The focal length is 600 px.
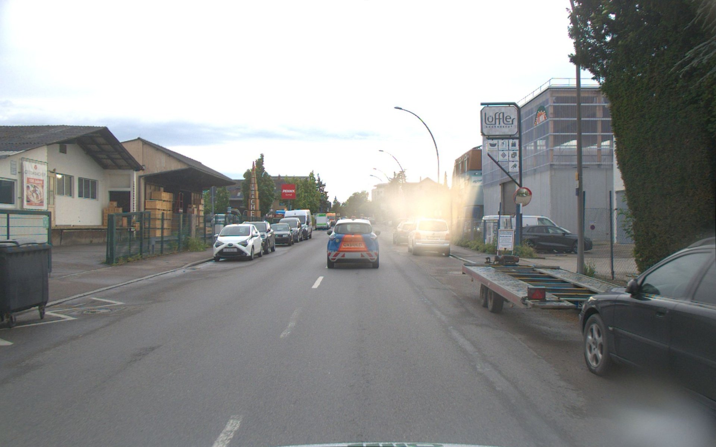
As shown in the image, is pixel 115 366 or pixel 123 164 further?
pixel 123 164

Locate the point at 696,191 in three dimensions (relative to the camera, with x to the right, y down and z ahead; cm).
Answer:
(599, -49, 1085)

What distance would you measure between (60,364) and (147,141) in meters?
43.8

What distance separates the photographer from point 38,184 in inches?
1142

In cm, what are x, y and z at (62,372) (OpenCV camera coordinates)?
(-322, 155, 643)

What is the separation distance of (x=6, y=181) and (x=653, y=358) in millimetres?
28394

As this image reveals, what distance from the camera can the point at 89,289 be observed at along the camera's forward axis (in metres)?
14.2

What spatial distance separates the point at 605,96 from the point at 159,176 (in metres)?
43.2

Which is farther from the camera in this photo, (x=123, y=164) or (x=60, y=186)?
(x=123, y=164)

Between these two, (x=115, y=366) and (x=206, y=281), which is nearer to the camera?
(x=115, y=366)

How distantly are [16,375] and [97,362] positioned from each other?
81 cm

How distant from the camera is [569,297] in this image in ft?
29.9

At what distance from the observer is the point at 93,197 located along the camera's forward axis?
1587 inches

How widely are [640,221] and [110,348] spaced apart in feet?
36.1

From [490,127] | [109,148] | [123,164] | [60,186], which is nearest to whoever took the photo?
[490,127]

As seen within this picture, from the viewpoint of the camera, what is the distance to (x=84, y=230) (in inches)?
1385

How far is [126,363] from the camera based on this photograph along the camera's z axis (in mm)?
6689

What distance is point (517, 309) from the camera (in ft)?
34.9

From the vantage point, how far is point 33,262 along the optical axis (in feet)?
32.2

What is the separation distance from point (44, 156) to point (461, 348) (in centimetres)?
2843

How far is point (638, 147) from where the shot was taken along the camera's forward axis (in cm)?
1263

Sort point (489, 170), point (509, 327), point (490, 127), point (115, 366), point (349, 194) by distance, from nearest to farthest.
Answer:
point (115, 366), point (509, 327), point (349, 194), point (490, 127), point (489, 170)

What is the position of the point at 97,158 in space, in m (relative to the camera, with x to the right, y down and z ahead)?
(-17.78, -3.93, 40.21)
